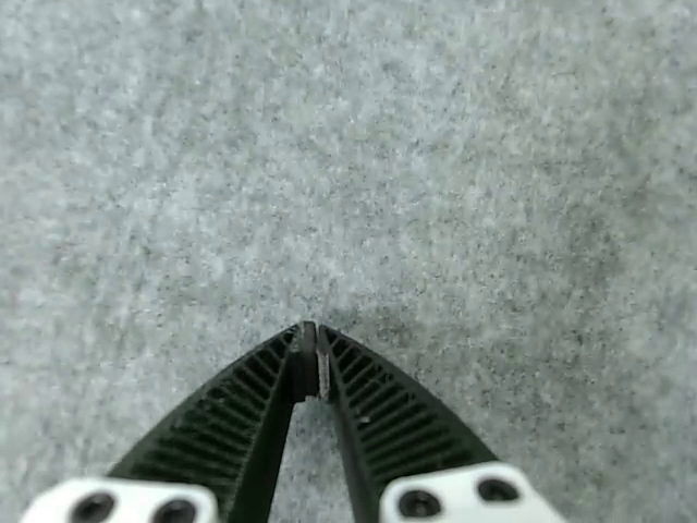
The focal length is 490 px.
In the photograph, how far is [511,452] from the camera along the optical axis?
0.132m

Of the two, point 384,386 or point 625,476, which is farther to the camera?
point 625,476

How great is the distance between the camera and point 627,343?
0.135m

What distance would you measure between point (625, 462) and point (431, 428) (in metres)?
0.078

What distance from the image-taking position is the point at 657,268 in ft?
0.446

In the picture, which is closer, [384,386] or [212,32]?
[384,386]

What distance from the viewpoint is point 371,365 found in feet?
0.346

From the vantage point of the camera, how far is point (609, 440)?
0.132 m

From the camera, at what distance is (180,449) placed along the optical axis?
0.086 metres

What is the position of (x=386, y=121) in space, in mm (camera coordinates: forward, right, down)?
(140, 14, -38)

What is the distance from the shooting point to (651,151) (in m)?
0.138

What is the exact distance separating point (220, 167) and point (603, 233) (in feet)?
0.354

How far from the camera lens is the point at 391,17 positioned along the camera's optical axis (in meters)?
0.143

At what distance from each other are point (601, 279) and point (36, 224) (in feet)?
0.519

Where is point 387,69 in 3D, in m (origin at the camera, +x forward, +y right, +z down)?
(0.142, 0.015, -0.053)

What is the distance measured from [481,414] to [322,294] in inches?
2.10

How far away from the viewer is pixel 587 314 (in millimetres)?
135

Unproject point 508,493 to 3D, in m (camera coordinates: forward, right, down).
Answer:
(0.074, 0.025, 0.035)

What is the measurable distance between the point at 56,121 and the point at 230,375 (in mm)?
94

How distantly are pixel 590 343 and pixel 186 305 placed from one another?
111mm

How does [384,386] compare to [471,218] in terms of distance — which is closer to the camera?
[384,386]
